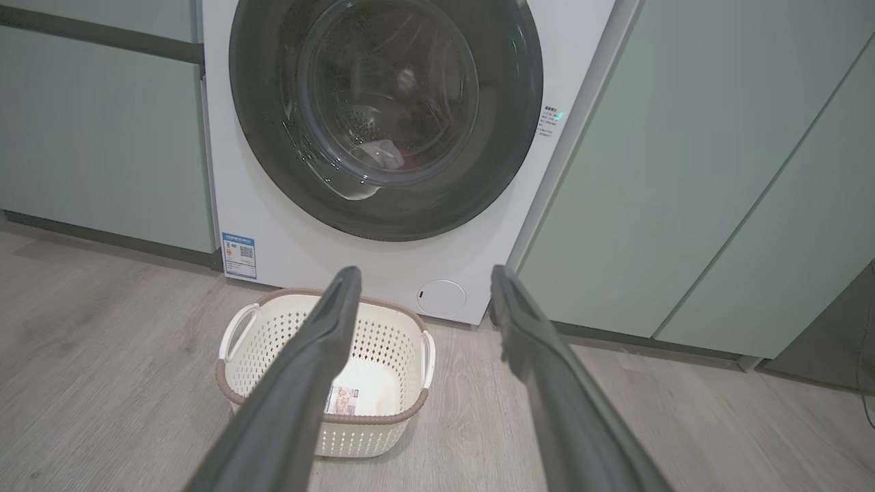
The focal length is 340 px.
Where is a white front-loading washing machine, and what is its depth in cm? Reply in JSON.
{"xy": [390, 103], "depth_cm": 58.3}
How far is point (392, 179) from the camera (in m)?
0.627
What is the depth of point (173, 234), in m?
0.706
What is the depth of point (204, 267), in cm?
81.6
